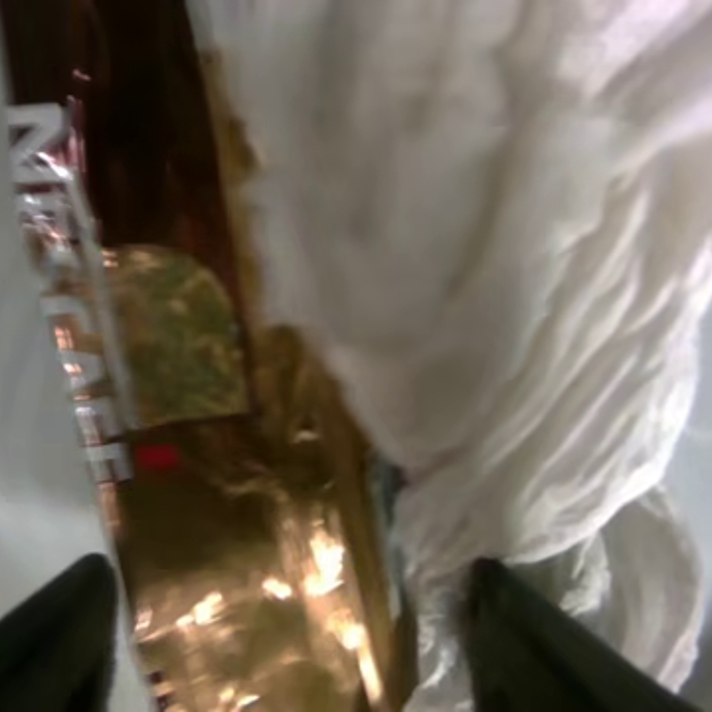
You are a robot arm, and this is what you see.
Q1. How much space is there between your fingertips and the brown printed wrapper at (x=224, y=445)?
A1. about 27 mm

